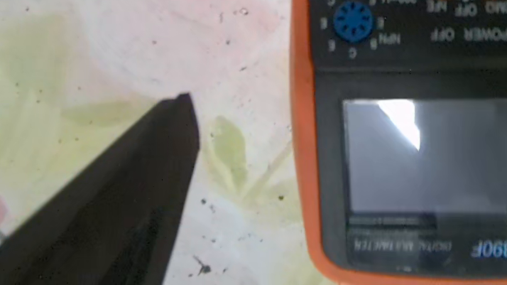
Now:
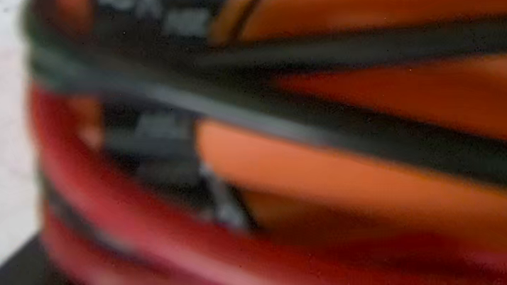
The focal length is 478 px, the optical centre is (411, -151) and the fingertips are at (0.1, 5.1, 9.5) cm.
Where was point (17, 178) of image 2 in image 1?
[175, 18]
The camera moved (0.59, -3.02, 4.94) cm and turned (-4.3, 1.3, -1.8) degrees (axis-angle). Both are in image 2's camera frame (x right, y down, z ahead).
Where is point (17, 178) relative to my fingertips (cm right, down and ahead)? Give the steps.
In image 1: (175, 18)
Lens distortion: small
Without the rotation = (175, 18) rotated by (4.3, -1.3, 1.8) degrees = (162, -27)
Parallax in y = -27 − 178 = -205 px
Pixels from centre = -27 − (-151) = 124 px
Depth = (focal length × move down − pixels from centre × move ahead) / parallax = (478 × (-3.02) − 124 × 4.94) / (-205) = (-1443.56 − 612.56) / (-205) = -2056.12 / (-205) = 10.0 cm
Right of the camera ≈ -8.3 cm
Down from the camera ≈ 6.5 cm
From the fingertips = (right, down, depth) − fingertips = (-8.3, 6.5, 10.0) − (0.1, 5.1, 9.5) = (-8.4, 1.4, 0.5) cm
If I closed now, would that point be between the fingertips? no
